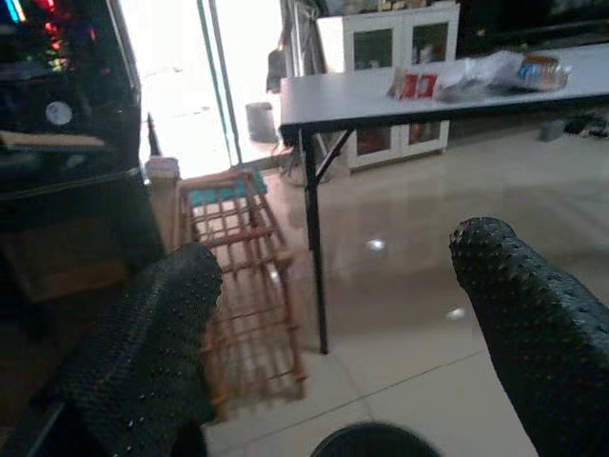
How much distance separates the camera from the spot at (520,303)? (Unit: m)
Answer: 0.072 m
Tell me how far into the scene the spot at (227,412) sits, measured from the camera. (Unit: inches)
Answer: 35.5 in
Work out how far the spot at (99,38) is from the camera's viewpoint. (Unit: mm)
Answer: 956 mm
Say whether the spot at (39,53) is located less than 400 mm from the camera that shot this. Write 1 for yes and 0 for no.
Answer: 0
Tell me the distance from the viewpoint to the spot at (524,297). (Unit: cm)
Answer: 7.1 cm
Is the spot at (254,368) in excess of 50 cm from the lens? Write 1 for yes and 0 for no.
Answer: 1
